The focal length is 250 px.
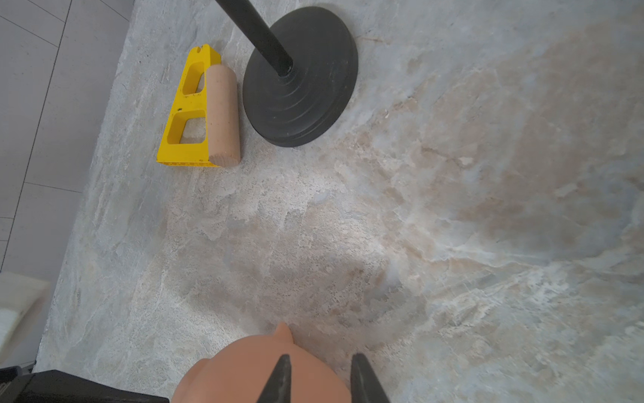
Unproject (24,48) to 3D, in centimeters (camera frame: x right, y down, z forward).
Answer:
(-44.9, -21.5, 39.7)

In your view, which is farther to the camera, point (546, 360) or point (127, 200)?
point (127, 200)

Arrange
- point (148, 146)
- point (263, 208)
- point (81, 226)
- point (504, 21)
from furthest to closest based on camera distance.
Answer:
point (81, 226), point (148, 146), point (263, 208), point (504, 21)

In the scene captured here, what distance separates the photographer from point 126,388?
0.30 m

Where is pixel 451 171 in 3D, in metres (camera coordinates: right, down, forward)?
(0.091, -0.019, 0.180)

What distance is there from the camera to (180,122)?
316mm

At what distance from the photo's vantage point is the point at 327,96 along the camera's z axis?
218mm

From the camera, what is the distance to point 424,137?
0.630 ft

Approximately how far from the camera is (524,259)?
0.502 feet

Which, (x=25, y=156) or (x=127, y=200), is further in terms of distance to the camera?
(x=25, y=156)

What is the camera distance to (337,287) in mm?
202

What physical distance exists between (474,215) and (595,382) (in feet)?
0.33

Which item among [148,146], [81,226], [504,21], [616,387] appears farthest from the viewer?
[81,226]

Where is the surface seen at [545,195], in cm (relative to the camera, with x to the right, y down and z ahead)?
(13.6, -0.3, 15.5)

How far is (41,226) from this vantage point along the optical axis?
45.2 centimetres

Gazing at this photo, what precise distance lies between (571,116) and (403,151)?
3.81 inches

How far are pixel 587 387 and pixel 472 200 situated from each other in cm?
11.1

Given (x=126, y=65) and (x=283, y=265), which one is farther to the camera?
(x=126, y=65)

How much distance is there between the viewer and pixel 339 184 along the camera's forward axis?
0.709 ft

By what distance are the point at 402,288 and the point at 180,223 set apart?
0.26m

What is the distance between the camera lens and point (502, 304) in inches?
6.05

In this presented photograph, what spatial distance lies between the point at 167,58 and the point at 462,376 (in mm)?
466

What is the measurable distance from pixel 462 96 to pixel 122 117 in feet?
1.50
